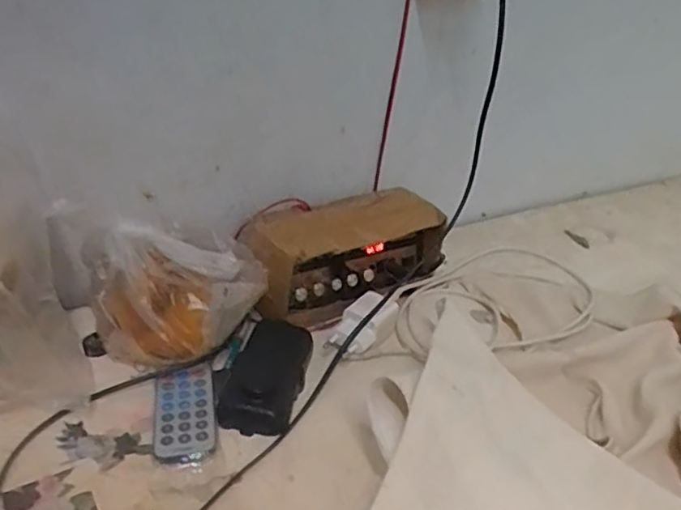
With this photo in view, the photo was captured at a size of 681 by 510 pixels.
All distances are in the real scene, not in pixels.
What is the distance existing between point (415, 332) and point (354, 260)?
0.275 ft

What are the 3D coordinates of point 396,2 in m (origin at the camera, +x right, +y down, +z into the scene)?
(0.047, -0.212, 0.519)

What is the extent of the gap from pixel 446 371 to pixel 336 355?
0.323 feet

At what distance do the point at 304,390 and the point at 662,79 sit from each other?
67.6cm

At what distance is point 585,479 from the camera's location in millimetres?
379

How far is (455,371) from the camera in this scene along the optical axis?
424mm

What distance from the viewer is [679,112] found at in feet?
2.868

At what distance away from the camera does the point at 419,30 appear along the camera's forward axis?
54.5cm

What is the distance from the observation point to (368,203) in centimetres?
56.5

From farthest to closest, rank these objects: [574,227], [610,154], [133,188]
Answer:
[610,154] > [574,227] > [133,188]

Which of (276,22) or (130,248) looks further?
(130,248)

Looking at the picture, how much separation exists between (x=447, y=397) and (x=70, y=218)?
0.274m

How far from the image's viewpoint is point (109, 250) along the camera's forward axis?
43.4 cm

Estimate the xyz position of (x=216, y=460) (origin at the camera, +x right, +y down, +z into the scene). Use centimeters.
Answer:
(-7.8, 12.9, 38.8)

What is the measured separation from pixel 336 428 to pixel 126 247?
0.650ft

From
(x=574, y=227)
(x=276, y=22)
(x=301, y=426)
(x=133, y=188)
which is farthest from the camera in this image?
(x=574, y=227)

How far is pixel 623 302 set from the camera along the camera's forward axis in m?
0.602

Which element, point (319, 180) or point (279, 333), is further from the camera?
point (319, 180)

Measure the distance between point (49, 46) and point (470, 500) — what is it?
37.8 cm

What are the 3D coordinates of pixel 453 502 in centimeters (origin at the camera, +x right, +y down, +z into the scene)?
(6.3, 13.8, 34.4)

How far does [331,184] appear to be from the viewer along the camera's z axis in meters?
0.608

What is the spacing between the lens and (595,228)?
752 mm
